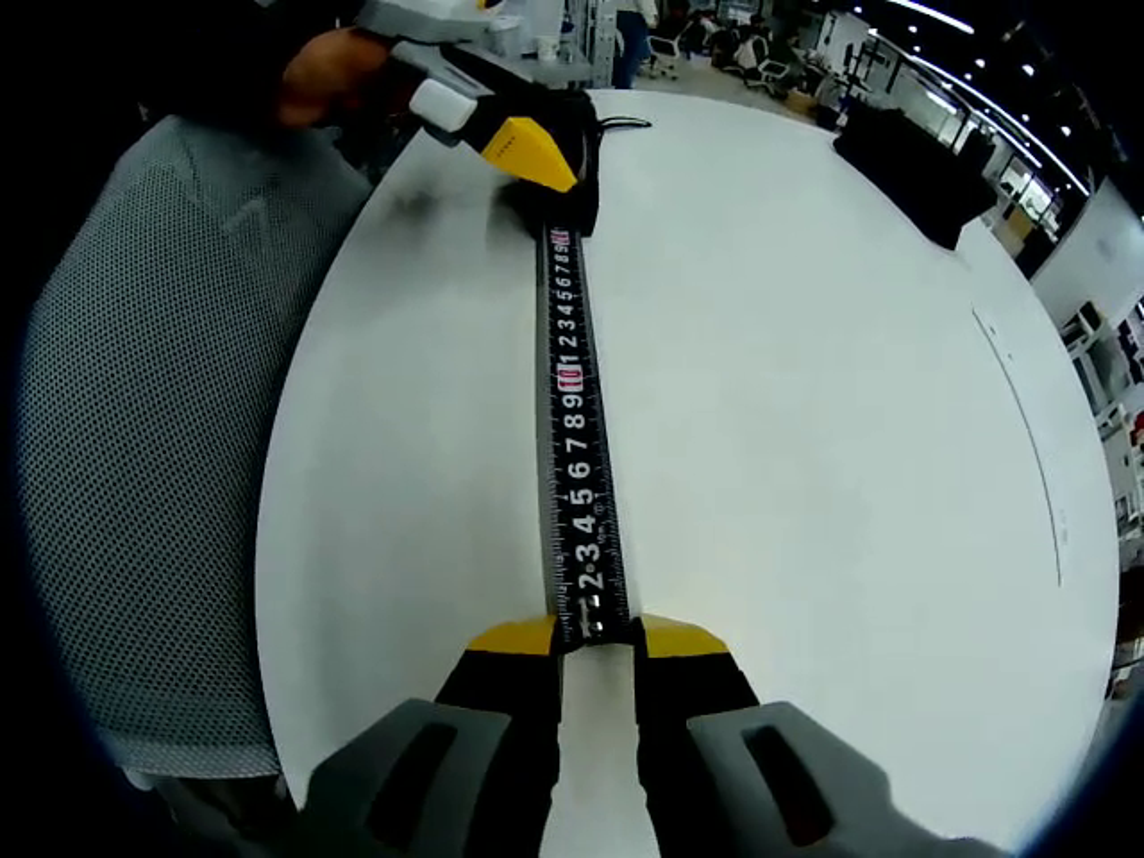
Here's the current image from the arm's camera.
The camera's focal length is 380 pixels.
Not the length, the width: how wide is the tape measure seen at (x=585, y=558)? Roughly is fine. about 24 millimeters
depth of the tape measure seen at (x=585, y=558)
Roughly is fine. about 122 millimeters
